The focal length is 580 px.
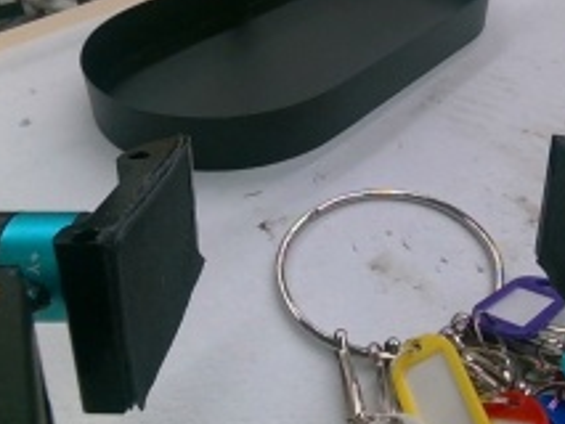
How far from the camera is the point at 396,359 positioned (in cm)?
18.1

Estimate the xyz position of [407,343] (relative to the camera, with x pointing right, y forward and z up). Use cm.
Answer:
(4.0, 18.3, -4.1)

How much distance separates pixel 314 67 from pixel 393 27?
0.079m

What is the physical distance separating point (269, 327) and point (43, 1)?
197.6cm

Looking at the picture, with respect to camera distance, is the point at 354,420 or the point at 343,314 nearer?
the point at 354,420

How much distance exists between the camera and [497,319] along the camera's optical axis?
18.6 cm

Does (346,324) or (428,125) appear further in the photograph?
(428,125)

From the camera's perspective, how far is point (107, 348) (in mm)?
79

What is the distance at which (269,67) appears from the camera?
0.347 meters

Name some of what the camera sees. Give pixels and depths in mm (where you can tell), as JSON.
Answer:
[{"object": "black oval tray", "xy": [287, 51], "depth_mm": 362}, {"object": "metal key ring", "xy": [391, 261]}]

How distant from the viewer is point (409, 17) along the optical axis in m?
0.396

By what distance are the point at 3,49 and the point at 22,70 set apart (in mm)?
45

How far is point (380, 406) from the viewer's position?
7.14 inches

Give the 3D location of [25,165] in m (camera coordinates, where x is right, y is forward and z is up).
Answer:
(-0.124, 0.284, 0.023)

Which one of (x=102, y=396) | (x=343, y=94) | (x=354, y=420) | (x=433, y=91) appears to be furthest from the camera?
(x=433, y=91)

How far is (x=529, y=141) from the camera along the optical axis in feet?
0.925

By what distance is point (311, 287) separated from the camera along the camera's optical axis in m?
0.220

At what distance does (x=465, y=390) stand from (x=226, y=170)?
0.498ft
